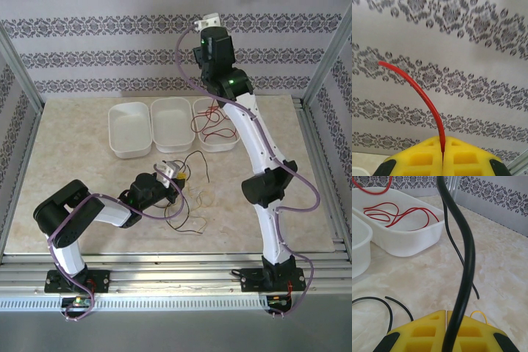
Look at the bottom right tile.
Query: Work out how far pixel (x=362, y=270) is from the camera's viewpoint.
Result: Pixel (x=362, y=270) sits about 231 millimeters away.
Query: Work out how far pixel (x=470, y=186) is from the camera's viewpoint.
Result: Pixel (x=470, y=186) sits about 645 millimeters away.
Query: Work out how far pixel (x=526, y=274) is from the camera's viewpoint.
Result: Pixel (x=526, y=274) sits about 317 millimeters away.
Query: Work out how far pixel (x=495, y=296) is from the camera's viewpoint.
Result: Pixel (x=495, y=296) sits about 252 millimeters away.
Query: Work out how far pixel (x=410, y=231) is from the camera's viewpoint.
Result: Pixel (x=410, y=231) sits about 243 millimeters away.
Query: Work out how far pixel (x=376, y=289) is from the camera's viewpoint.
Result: Pixel (x=376, y=289) sits about 224 millimeters away.
